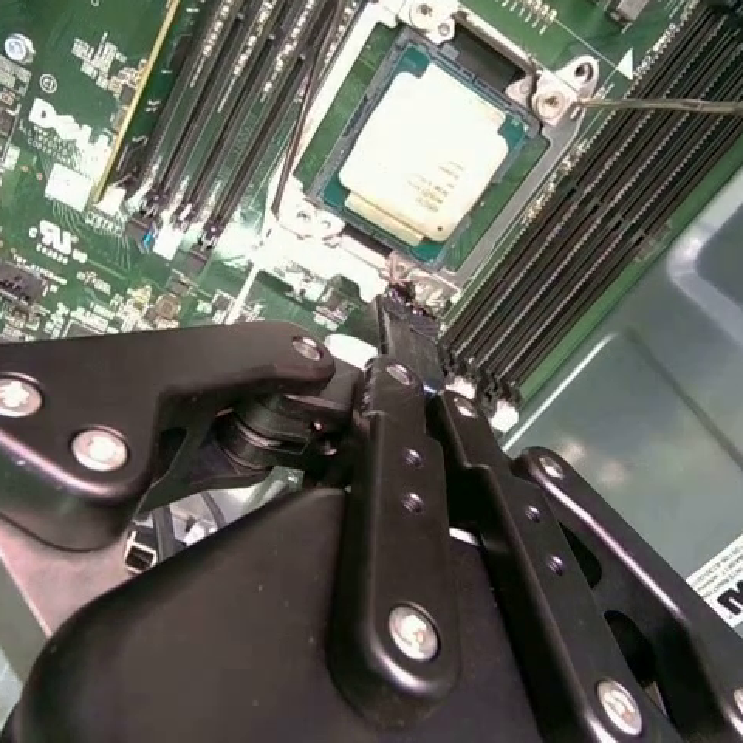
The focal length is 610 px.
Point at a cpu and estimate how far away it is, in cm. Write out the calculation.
Position in the image: (427, 147)
Edges: (377, 224), (470, 89)
Apparent span = √((470 − 377)² + (224 − 89)²) = 164 px
Physical span ≈ 4.9 cm
Depth = focal length × physical span ÷ apparent span = 610 × 4.9 ÷ 164 = 18.2 cm
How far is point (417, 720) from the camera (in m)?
0.060
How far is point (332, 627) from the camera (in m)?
0.066
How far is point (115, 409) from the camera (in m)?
0.076
